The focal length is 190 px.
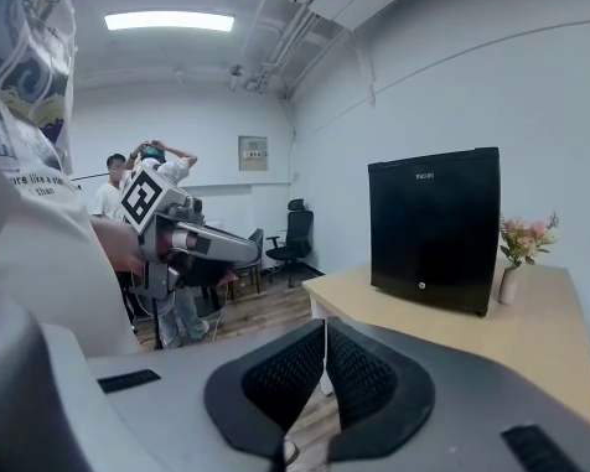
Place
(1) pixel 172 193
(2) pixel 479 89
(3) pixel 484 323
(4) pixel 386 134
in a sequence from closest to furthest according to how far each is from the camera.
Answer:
(1) pixel 172 193 < (3) pixel 484 323 < (2) pixel 479 89 < (4) pixel 386 134

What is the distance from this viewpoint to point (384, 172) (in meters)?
0.561

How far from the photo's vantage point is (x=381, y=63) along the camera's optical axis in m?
1.243

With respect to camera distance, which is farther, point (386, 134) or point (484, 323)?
point (386, 134)

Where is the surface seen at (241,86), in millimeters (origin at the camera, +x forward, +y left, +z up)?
(2523, 952, 2379)

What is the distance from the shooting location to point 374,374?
65 millimetres

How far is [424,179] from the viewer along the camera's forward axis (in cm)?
45.5

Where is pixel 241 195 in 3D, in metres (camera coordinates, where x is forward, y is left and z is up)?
(2.866, 0.841, 0.623)

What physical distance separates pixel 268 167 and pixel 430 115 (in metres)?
2.426

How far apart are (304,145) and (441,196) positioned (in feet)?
8.538

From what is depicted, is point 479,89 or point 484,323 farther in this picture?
point 479,89

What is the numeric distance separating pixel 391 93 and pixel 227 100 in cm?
246.7

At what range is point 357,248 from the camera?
1924mm

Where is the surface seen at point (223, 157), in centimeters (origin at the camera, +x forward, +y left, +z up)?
(266.9, 109.6, 115.3)

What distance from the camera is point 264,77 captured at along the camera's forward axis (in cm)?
233.6

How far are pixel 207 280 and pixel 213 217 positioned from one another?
2733 mm

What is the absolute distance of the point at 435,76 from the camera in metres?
0.854

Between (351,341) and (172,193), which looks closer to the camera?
(351,341)

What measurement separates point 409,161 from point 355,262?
1628 millimetres

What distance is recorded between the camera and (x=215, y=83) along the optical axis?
2.405m

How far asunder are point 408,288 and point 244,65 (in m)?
3.143

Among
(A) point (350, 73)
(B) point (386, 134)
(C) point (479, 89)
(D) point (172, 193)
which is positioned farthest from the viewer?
(A) point (350, 73)

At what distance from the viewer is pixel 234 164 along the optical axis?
274.7cm
